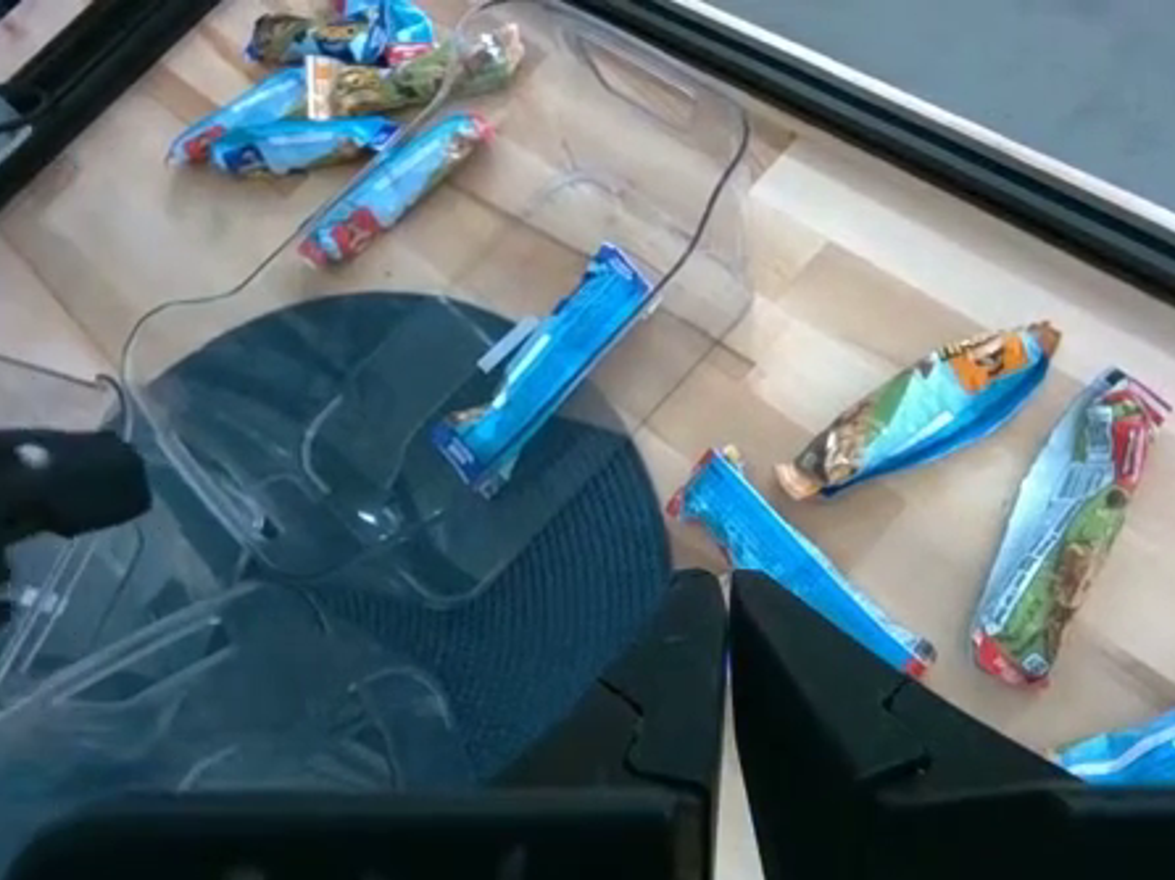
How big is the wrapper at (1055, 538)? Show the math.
Actual size ≈ 12.9 cm
Opposite edges: (994, 673), (1128, 378)
Apparent size = √((1128 - 994)² + (673 - 378)²) = 324 px
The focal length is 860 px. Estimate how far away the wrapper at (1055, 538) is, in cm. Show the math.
Depth = focal length · actual size / apparent size = 860 · 12.9 / 324 = 34.2 cm
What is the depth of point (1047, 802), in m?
0.040
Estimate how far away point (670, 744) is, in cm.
6.3
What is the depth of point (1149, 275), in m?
0.367
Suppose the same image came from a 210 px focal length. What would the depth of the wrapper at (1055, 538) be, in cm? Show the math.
Depth = focal length · actual size / apparent size = 210 · 12.9 / 324 = 8.4 cm
